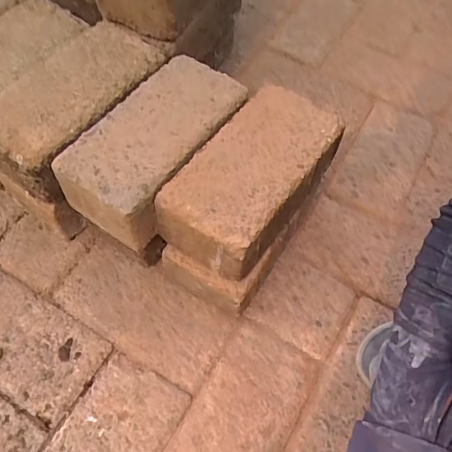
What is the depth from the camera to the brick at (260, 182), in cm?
48.0
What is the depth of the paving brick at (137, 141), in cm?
49.3
